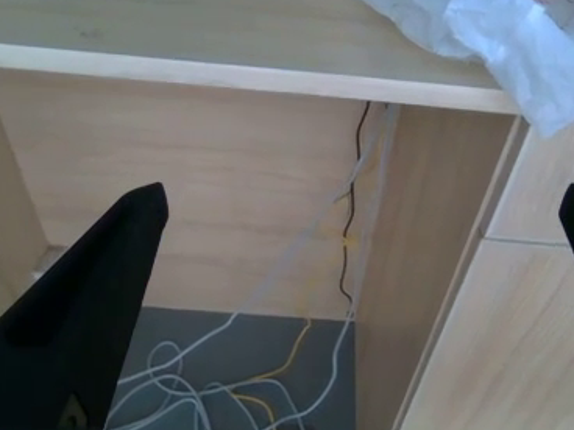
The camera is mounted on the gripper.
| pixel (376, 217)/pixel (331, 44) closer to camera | pixel (331, 44) |
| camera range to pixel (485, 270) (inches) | 19 |
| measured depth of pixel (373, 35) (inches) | 16 |
